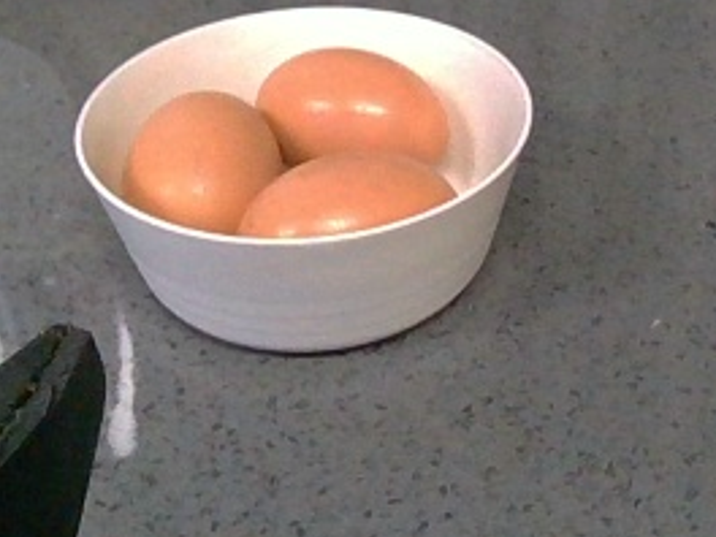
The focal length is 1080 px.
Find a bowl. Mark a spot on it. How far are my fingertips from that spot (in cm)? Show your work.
Where the fingertips would meet: at (518, 356), depth ≈ 10.0 cm
Bowl: at (332, 291), depth ≈ 25.1 cm
Forward = object depth − fingertip depth = 25.1 − 10.0 = 15.1 cm
Right of the fingertips ≈ -3.1 cm
Down from the fingertips ≈ 1.9 cm
Distance = √(forward² + right² + down²) = √(15.1² + (-3.1)² + 1.9²) = 15.5 cm
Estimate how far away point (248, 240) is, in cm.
23.8
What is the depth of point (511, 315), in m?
0.286
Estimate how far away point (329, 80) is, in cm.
30.9
